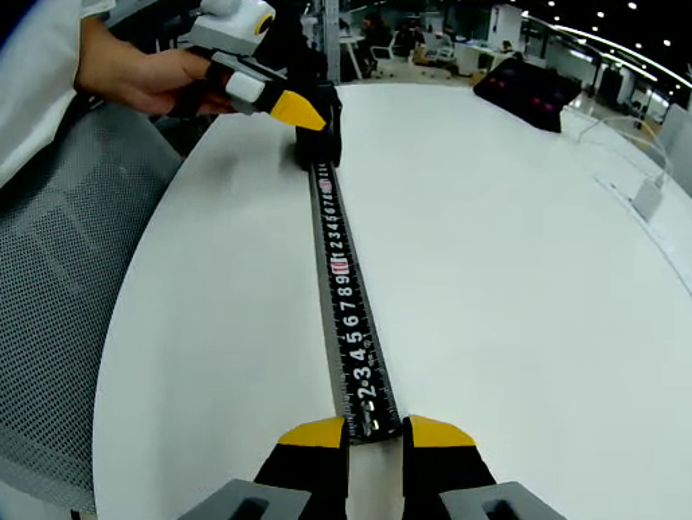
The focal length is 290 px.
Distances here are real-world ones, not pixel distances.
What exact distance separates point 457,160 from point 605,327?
0.733ft

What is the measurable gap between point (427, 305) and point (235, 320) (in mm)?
117

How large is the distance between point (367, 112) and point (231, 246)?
0.311 meters

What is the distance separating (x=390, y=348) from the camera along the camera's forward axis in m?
0.146

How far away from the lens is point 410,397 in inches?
5.02

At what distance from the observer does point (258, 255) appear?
19.9cm

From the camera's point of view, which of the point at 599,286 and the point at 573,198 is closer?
the point at 599,286

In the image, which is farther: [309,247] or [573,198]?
[573,198]

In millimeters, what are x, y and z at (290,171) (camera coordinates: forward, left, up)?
(278, 57, 90)

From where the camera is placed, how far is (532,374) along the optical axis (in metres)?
0.126

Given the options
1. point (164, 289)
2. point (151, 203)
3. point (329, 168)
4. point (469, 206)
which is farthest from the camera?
point (151, 203)

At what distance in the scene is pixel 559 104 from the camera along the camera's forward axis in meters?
0.358

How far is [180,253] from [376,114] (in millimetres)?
329

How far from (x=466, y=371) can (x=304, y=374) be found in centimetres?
8.6

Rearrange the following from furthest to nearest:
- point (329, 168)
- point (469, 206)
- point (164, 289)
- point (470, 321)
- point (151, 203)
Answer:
point (151, 203) > point (329, 168) > point (469, 206) > point (164, 289) > point (470, 321)

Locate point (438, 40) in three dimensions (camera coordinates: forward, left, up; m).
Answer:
(3.502, -1.391, 3.682)

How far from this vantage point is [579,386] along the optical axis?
115 mm

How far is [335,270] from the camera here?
0.171 metres

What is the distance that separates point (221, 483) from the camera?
0.326 ft

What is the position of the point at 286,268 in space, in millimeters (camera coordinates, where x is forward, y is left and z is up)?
(189, 40, -5)

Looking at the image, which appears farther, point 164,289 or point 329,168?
point 329,168

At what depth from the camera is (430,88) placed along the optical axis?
20.81 inches

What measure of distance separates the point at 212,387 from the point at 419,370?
0.375ft
